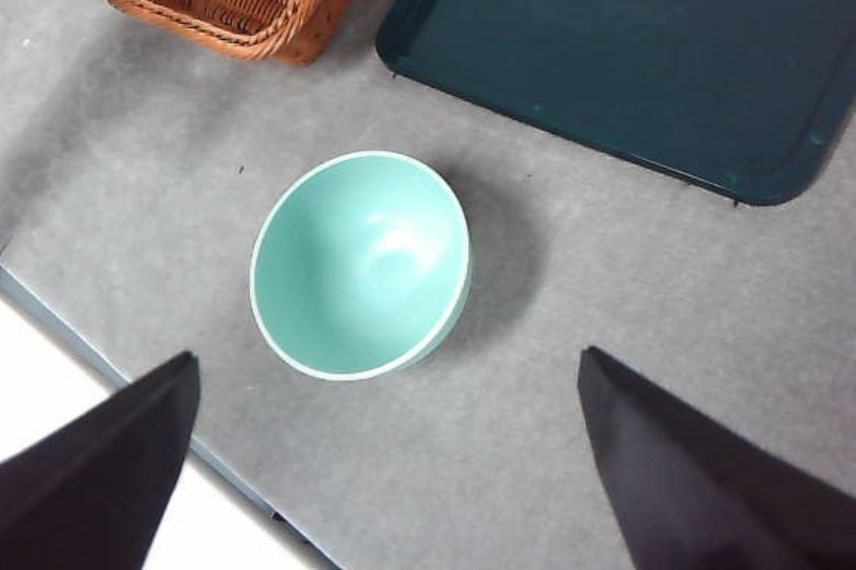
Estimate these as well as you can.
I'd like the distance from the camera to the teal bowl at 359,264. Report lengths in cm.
The teal bowl at 359,264 sits about 39.4 cm away.

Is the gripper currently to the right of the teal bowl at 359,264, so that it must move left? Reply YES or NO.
YES

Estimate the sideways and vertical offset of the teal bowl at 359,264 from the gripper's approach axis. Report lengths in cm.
Move 1.8 cm left and 10.1 cm down.

